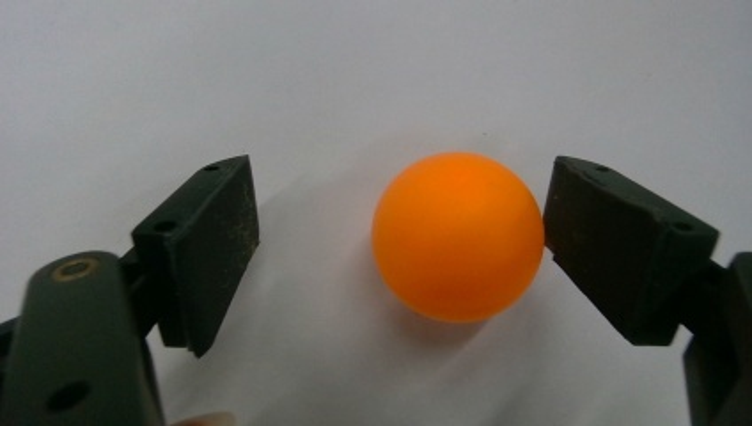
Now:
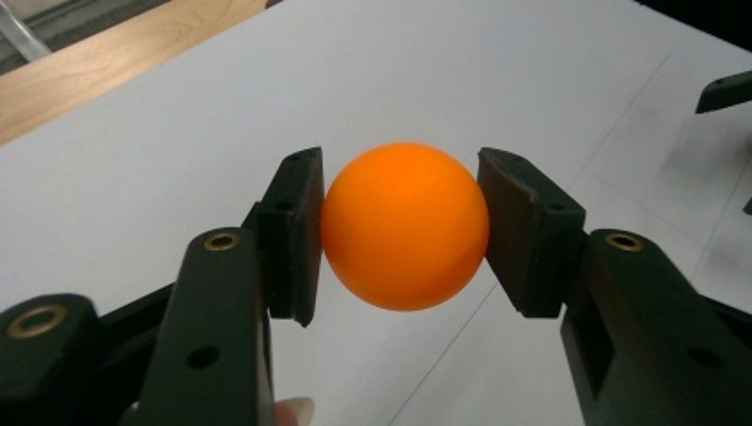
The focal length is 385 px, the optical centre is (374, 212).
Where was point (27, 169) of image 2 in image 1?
out of view
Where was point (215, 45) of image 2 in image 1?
out of view
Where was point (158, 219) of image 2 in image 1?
[93, 198]
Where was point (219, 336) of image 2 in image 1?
on the gripper
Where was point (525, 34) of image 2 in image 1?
out of view
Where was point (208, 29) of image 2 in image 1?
out of view
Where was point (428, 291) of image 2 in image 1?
moved
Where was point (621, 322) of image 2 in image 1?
on the gripper
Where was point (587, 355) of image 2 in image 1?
on the gripper
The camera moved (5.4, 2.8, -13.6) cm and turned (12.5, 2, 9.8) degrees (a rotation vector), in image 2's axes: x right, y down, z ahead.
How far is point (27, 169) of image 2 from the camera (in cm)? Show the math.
In image 1: out of view, so can't triangulate
Depth by eye ≈ 24.7 cm
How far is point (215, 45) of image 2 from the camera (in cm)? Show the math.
In image 1: out of view, so can't triangulate
Depth by eye ≈ 32.4 cm
